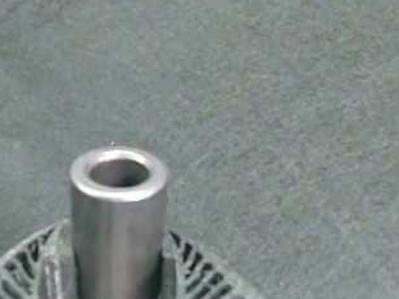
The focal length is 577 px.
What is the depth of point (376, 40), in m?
0.194
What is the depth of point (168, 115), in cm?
18.5
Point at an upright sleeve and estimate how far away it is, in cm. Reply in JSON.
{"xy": [120, 208], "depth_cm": 10.8}
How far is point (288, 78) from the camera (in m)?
0.189
